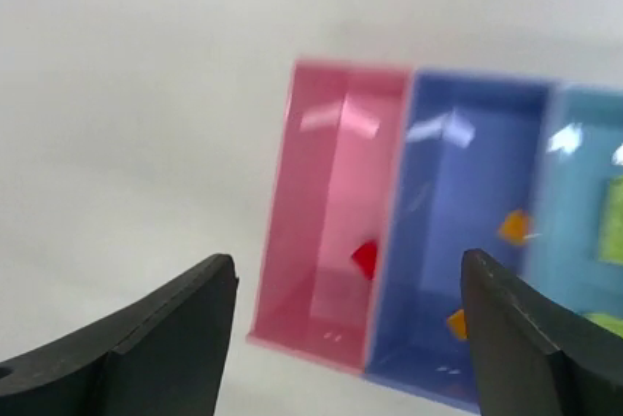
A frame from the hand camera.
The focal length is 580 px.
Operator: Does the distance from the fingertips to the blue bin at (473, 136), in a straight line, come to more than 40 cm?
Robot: Nope
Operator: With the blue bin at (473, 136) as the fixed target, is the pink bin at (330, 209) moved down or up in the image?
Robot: Up
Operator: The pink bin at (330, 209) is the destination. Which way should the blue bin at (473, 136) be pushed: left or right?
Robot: Left
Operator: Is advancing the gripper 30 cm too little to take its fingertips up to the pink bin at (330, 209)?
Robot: Nope
